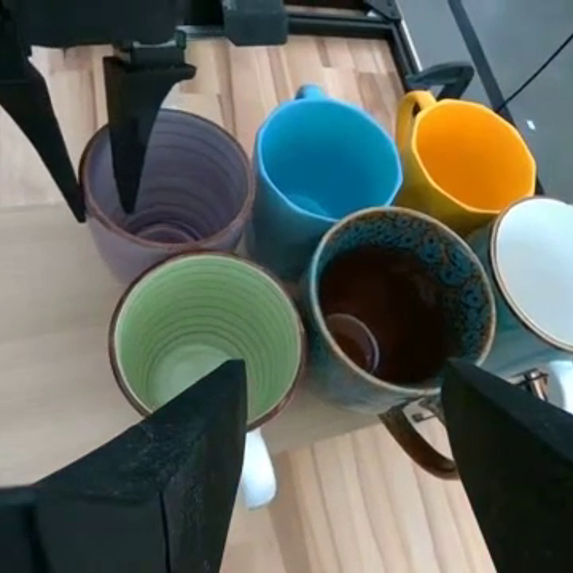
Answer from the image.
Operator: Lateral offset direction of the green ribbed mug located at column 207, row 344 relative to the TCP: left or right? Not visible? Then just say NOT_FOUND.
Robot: Left.
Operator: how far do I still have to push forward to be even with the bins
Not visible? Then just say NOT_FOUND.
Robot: NOT_FOUND
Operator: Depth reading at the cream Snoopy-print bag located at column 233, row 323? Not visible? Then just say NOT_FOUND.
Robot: NOT_FOUND
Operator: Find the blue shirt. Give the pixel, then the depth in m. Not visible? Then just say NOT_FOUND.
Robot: NOT_FOUND
